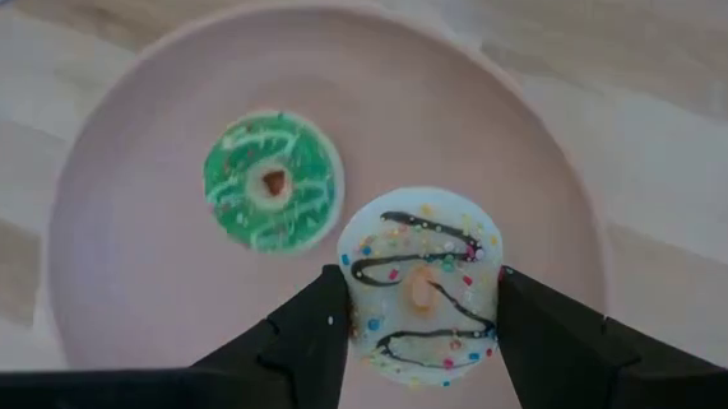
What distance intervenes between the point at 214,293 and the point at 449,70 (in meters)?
0.121

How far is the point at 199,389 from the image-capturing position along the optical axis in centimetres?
3.6

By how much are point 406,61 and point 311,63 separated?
32 mm

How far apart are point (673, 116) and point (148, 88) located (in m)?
0.176

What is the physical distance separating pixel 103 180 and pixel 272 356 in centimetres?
12.5

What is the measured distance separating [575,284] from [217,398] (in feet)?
0.388

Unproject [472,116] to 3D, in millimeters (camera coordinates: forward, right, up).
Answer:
(129, 34, 27)

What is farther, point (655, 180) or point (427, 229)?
point (655, 180)

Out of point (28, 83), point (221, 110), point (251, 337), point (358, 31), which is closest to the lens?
point (251, 337)

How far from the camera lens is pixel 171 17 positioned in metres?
0.158

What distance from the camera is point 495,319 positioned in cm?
9.9

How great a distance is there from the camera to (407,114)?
138 mm

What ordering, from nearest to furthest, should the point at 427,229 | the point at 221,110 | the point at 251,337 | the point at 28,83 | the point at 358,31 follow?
1. the point at 251,337
2. the point at 427,229
3. the point at 358,31
4. the point at 221,110
5. the point at 28,83

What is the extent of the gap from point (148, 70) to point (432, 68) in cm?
9.2

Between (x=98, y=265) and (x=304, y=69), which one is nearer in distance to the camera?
(x=304, y=69)

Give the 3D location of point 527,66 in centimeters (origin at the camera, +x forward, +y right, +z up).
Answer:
(13.9, 5.6, 4.7)

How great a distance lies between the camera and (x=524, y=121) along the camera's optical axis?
12.0 cm

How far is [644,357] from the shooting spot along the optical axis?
5.8 cm

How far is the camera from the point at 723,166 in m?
0.134

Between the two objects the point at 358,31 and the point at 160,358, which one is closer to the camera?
the point at 358,31

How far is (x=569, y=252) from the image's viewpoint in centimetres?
12.5

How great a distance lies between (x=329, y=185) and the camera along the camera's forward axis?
0.443ft

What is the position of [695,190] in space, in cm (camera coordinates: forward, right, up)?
(13.6, 11.4, 0.5)
